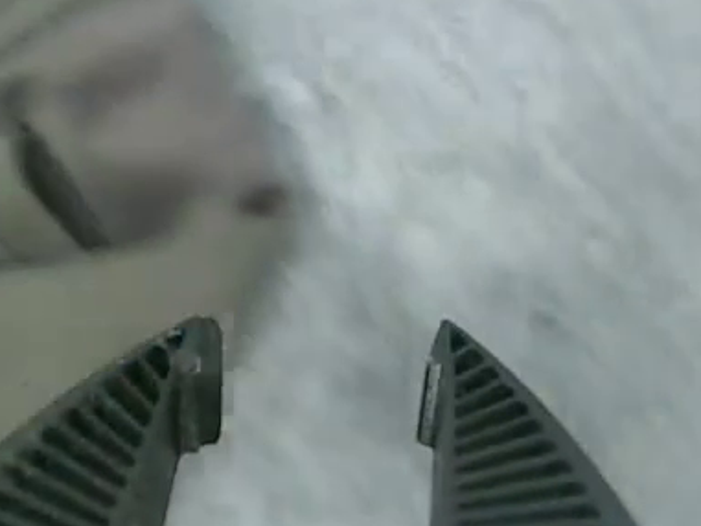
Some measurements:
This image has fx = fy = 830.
Of pixel column 205, row 403 and pixel column 545, row 267, nearest the camera position is pixel column 205, row 403.
From the viewpoint of this photo, pixel column 295, row 331 is 17.9 cm away.
As the crow flies, pixel column 538, row 166 to pixel column 41, row 447 is 12.9 cm.
In this image, the depth of pixel column 538, row 166 is roughly 19.0 cm.
Comparing how far pixel column 28, row 188 and pixel column 41, row 447 are from the camera, the farther is pixel column 28, row 188.
From the viewpoint of this photo, pixel column 492, row 245 is 18.8 cm away.
The straight-line distance between pixel column 28, row 188 and pixel column 295, row 331 is 6.4 cm.
